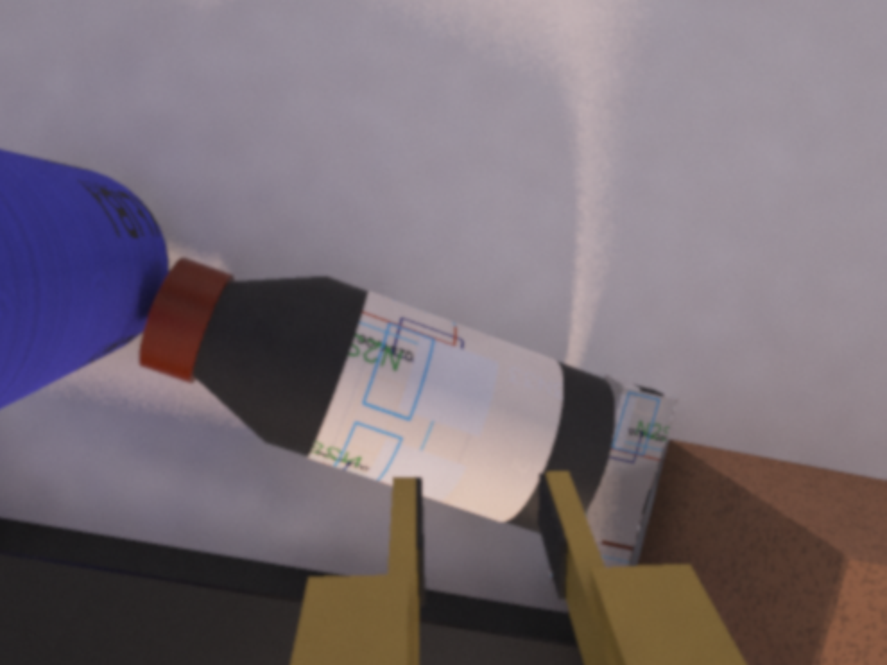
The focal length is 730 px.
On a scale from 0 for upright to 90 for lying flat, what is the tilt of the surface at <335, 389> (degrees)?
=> 88
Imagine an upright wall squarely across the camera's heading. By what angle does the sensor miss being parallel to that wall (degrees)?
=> 79
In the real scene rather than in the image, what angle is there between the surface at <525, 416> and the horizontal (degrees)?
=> 23
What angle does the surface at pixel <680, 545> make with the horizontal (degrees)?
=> 90
